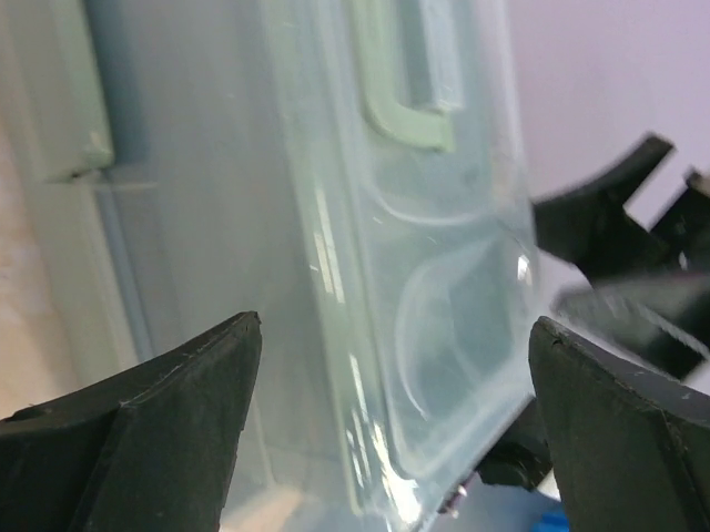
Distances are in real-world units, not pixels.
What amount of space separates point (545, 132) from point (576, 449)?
633 millimetres

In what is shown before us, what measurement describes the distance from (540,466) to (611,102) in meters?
0.454

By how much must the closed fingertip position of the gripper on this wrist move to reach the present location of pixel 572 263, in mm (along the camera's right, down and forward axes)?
(141, -21, 175)

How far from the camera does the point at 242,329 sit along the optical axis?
13.6 cm

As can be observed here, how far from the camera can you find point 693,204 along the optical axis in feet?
0.906

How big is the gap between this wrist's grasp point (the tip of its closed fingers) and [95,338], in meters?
0.215

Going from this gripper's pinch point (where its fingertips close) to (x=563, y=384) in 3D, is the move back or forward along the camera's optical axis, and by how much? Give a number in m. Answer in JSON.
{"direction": "back", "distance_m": 0.035}

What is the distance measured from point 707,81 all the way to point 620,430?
0.621 metres

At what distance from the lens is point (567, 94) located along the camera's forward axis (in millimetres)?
618

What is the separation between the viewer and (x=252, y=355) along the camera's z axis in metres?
0.145

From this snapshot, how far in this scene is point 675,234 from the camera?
280mm

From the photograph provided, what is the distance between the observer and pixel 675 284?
0.212m

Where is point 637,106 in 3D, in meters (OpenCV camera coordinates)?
(0.356, -0.201, 0.575)

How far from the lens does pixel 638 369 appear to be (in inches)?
3.79

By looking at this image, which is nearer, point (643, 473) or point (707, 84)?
point (643, 473)

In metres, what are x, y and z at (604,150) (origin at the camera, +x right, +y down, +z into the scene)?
(0.335, -0.156, 0.618)

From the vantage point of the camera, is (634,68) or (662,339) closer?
(662,339)

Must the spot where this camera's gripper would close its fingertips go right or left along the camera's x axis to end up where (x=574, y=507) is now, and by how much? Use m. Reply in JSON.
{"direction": "right", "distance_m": 0.040}

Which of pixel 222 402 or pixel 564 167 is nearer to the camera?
pixel 222 402

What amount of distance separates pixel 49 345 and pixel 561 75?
0.630 metres

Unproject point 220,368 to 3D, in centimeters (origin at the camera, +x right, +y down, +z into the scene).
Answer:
(-3.3, 2.5, 11.9)

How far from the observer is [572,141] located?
0.637m

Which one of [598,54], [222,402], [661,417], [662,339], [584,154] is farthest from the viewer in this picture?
[584,154]

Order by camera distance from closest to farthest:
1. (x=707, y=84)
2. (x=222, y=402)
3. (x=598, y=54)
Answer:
(x=222, y=402) < (x=707, y=84) < (x=598, y=54)

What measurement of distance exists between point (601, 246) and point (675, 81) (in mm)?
379

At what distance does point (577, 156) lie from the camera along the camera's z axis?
0.642 m
